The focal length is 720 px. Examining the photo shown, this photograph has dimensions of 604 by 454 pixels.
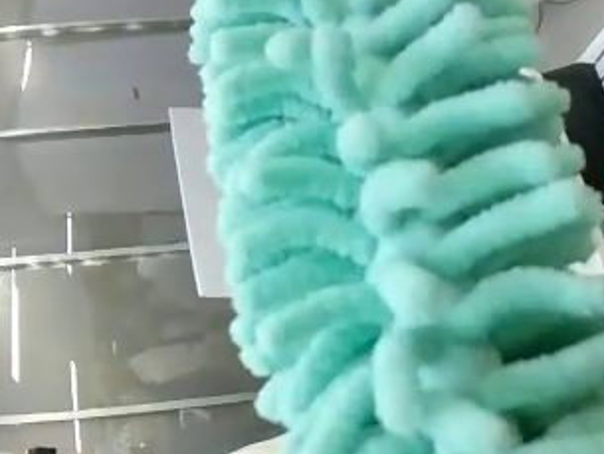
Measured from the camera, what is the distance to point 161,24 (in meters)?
3.450

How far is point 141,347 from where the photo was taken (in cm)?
263.9

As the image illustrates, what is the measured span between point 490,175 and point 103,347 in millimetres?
2652

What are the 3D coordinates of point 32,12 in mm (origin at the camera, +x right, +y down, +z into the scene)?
(-1383, -1085, 3337)

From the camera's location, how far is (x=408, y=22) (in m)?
0.137

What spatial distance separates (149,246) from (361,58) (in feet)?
9.164

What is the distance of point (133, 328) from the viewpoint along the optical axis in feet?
8.771

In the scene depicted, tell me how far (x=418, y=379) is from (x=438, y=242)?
24 mm

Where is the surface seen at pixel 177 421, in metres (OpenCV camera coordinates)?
(-0.470, 0.713, 2.539)

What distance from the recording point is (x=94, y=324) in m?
2.646

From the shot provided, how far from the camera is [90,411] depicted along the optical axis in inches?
97.64

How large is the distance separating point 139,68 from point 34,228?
96.9cm

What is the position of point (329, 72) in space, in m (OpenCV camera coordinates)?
(0.005, -0.030, 0.137)

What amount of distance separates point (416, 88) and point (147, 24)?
139.08 inches

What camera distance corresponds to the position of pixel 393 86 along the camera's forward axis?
0.134 metres

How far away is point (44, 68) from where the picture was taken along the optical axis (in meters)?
3.190

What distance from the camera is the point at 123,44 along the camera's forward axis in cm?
334.1
